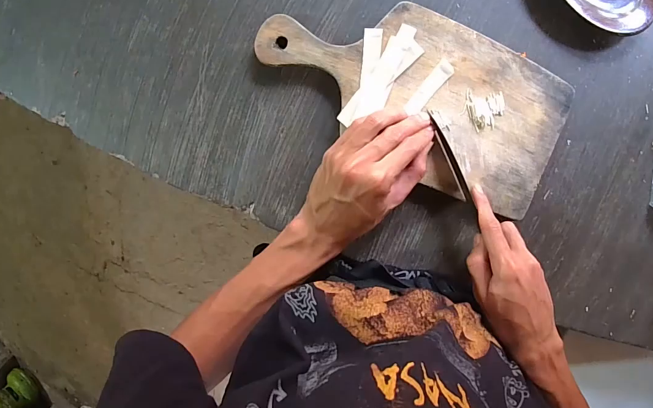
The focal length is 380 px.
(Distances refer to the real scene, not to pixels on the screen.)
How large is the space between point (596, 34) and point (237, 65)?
15.97 inches

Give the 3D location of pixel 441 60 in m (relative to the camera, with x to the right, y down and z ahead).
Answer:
(0.106, -0.138, 0.327)

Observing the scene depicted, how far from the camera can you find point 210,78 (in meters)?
0.357

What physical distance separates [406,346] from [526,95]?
271mm

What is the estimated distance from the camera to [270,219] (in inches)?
15.33

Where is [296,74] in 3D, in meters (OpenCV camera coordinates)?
(-0.032, -0.126, 0.352)

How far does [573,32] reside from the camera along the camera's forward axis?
323mm

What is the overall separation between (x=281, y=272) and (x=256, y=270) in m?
0.026

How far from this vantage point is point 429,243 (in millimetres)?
387

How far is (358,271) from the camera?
37.8 cm

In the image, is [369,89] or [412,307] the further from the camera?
[369,89]

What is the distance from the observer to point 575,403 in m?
0.297

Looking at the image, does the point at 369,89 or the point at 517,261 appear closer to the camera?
the point at 517,261

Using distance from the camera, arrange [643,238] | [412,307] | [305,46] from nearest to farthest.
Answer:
[412,307]
[305,46]
[643,238]

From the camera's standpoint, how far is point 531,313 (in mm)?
300

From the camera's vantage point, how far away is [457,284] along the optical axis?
1.292ft

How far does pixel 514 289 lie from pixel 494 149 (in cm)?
14.1

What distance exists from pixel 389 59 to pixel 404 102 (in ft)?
0.141

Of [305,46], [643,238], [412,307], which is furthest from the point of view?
[643,238]

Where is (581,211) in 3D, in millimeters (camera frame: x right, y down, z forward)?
(300, 10, 371)

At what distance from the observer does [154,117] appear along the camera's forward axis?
0.370 meters

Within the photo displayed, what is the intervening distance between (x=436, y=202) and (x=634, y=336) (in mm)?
423
